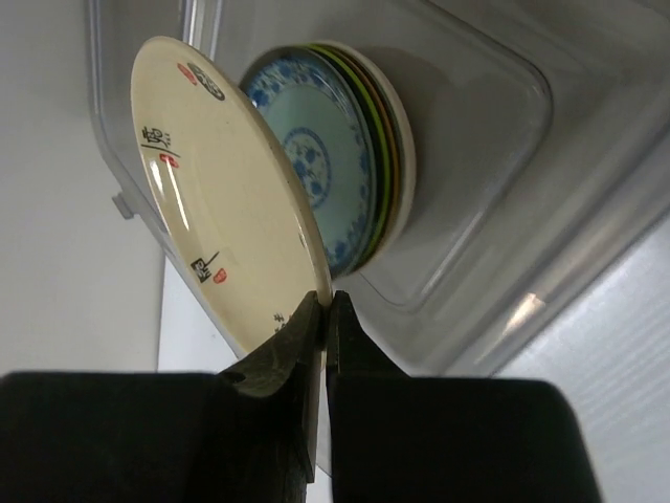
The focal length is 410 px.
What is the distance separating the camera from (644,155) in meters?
0.177

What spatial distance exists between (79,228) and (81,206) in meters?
0.033

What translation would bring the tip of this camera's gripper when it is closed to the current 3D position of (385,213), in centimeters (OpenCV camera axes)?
(2.9, -3.9, 8.2)

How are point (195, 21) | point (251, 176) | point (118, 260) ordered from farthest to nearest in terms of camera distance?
1. point (118, 260)
2. point (195, 21)
3. point (251, 176)

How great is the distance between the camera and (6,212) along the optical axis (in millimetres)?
428

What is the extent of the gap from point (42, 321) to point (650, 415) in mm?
661

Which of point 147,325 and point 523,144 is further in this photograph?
point 147,325

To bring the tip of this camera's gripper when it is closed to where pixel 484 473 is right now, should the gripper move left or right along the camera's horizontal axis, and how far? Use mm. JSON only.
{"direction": "right", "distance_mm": 16}

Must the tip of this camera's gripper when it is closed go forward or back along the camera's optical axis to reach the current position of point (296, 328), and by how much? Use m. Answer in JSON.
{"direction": "back", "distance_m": 0.045}

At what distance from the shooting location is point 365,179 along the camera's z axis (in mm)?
218

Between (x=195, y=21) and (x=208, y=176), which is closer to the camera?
(x=208, y=176)

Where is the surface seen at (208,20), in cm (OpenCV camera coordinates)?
(-12.4, -20.9, 37.3)

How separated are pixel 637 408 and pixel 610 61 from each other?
0.168 metres

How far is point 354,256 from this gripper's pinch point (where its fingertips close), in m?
0.094

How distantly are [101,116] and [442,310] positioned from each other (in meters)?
0.401

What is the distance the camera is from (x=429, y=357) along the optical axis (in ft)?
0.969

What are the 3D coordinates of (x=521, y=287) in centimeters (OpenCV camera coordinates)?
(10.1, 2.2, 23.2)

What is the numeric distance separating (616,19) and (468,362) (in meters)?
0.202

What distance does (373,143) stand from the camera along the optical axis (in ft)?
0.704

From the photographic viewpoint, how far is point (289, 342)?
9.5cm

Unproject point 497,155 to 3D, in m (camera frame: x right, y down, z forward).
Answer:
(0.083, -0.050, 0.221)

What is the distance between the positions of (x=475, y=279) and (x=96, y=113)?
0.412 meters

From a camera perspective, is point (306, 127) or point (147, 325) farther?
point (147, 325)

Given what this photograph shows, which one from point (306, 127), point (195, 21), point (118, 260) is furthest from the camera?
point (118, 260)

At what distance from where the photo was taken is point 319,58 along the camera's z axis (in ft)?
0.717

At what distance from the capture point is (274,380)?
71mm

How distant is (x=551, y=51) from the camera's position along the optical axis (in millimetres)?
190
